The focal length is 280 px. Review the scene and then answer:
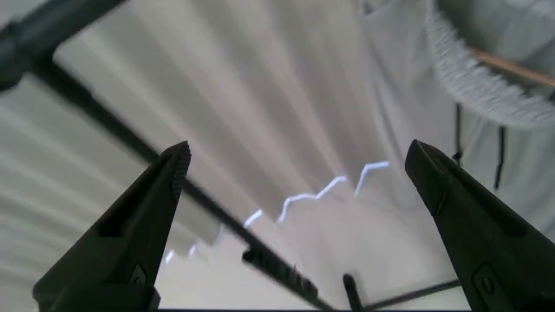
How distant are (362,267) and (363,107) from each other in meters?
0.62

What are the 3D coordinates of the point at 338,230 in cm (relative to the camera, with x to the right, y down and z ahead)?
(27.3, 32.2, 122.3)

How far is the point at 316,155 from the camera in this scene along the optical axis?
1195 millimetres

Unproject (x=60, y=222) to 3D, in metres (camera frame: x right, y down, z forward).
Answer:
(-0.917, 0.276, 1.172)

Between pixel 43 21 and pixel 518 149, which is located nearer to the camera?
pixel 43 21

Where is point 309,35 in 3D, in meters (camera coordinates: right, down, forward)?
(0.097, -0.359, 0.818)

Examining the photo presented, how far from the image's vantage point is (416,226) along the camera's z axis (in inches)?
42.79

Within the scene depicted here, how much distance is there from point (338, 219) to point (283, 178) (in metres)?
0.31

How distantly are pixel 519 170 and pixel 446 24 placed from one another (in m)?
0.18

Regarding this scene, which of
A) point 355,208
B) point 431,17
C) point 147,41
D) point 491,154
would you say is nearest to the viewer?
point 431,17

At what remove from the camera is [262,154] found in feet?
3.75

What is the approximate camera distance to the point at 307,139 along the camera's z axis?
3.675 ft

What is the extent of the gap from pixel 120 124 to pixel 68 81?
53 millimetres

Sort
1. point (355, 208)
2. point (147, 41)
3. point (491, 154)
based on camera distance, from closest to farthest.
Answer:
point (491, 154) < point (147, 41) < point (355, 208)

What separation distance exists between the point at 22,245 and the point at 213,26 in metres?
1.30

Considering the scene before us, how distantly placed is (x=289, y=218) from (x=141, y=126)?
78.8cm

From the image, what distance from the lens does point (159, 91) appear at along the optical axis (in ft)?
2.86

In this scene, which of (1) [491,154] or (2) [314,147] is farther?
(2) [314,147]

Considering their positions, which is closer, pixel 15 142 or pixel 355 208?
pixel 15 142

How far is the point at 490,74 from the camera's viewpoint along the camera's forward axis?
255 mm

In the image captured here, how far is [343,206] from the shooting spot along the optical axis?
128.3 cm

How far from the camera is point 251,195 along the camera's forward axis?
1.26m

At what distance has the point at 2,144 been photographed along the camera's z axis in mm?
893
